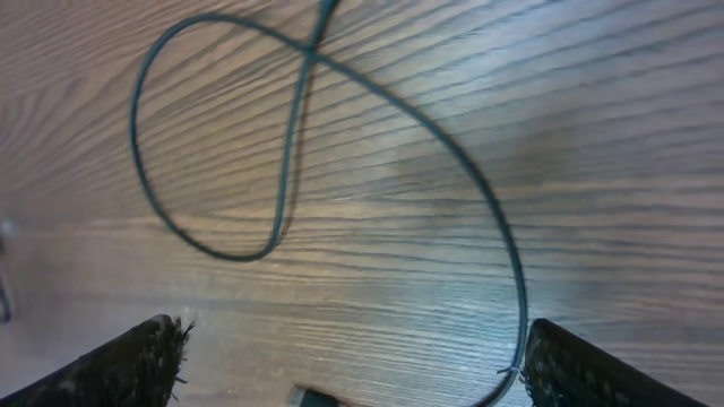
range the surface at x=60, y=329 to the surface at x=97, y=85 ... 29.6 centimeters.
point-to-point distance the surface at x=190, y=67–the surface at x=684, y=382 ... 33.3 centimeters.
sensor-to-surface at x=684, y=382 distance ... 17.8 centimeters.
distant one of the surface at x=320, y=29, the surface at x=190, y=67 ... The surface at x=190, y=67.
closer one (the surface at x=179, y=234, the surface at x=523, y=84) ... The surface at x=523, y=84.
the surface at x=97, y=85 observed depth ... 28.6 centimeters.
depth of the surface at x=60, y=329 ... 40.8 centimeters.
